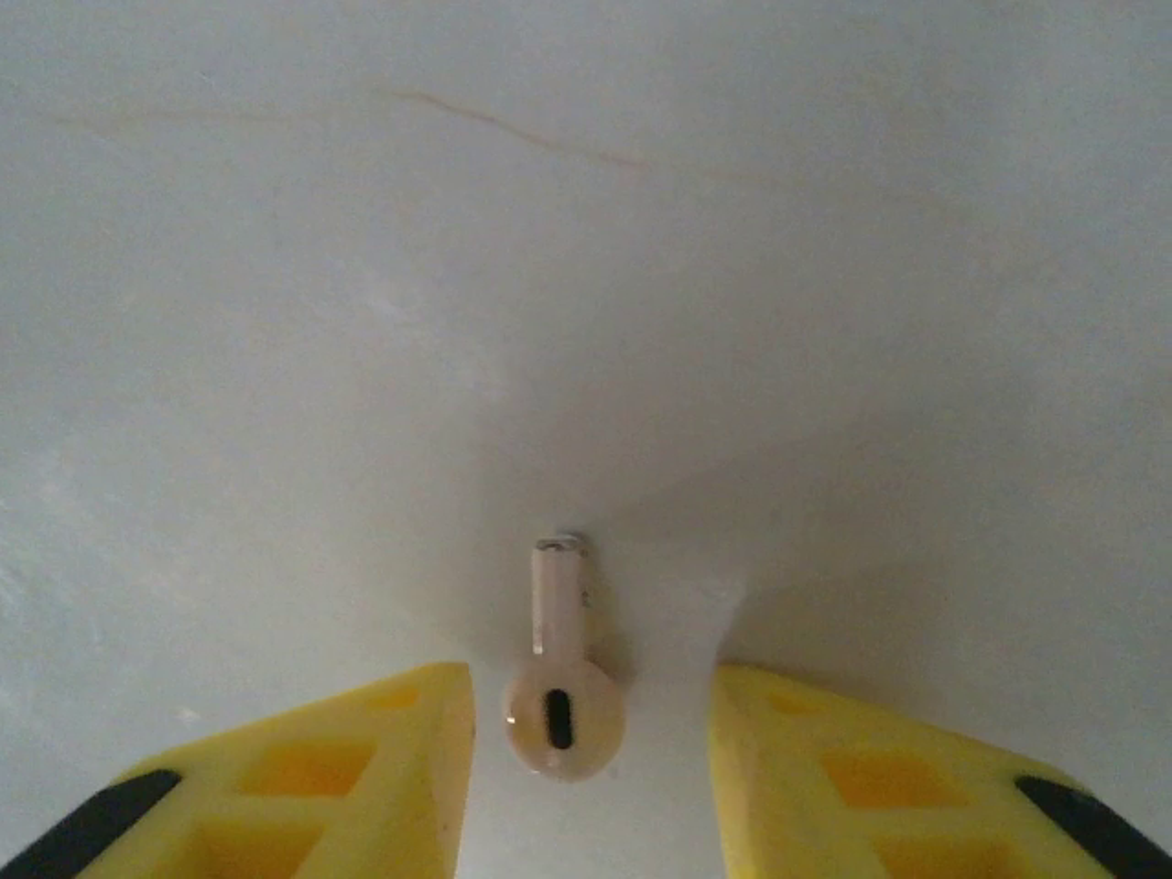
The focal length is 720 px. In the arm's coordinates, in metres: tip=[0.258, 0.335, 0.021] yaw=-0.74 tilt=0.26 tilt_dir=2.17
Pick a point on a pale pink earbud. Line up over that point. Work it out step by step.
Pale pink earbud: pixel (559, 696)
Spot straight below the gripper: (592, 697)
Error right in the picture ≈ -0.003 m
Error up in the picture ≈ 0.004 m
Picture right, in the arm's axes = (cos(yaw), sin(yaw)) = (cos(-0.74), sin(-0.74)) = (0.738, -0.674)
Picture up, in the arm's axes = (-sin(yaw), cos(yaw)) = (0.674, 0.738)
Move = error right * picture right + error up * picture up = -0.003 * (0.738, -0.674) + 0.004 * (0.674, 0.738) = (0.000, 0.005) m
Target = tip + move = (0.258, 0.335) + (0.000, 0.005) = (0.258, 0.340) m
Length of the move = sqrt(0.000^2 + 0.005^2) = 0.005 m
Lined up to begin with (within 0.02 m)? 0.005 < 0.02, so yes
